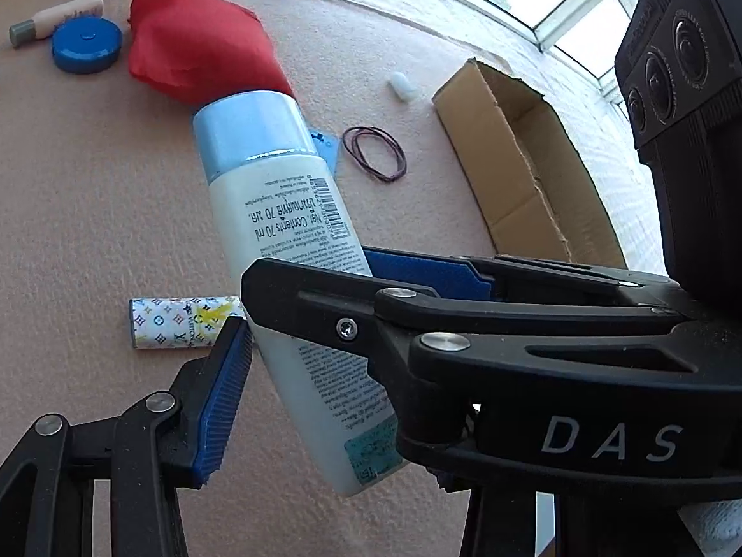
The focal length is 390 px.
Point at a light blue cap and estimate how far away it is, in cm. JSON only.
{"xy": [242, 129], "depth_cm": 12.4}
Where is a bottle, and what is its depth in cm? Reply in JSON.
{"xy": [277, 204], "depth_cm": 11.7}
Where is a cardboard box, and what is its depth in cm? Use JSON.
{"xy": [539, 201], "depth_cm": 26.6}
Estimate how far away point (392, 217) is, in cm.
27.0
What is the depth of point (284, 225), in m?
0.12
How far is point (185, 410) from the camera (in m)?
0.07
